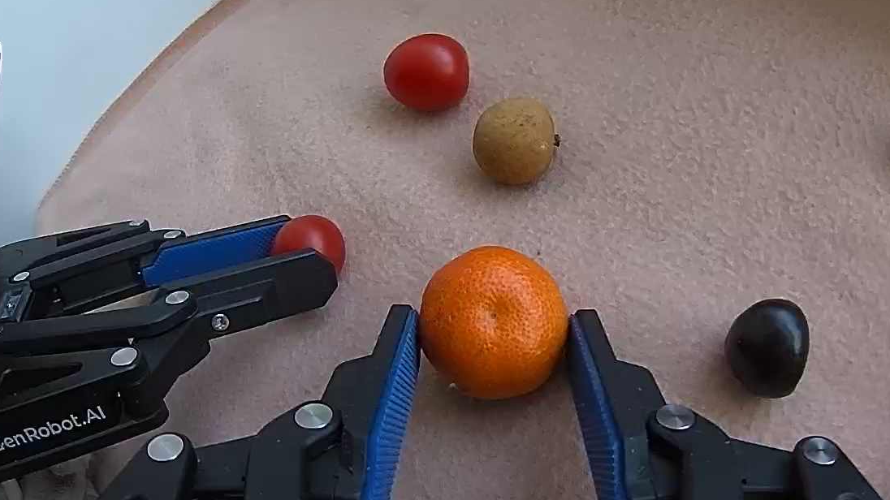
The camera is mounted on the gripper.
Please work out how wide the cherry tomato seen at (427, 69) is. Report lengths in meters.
0.033 meters.
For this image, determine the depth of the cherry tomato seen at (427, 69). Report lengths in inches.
7.1 inches.
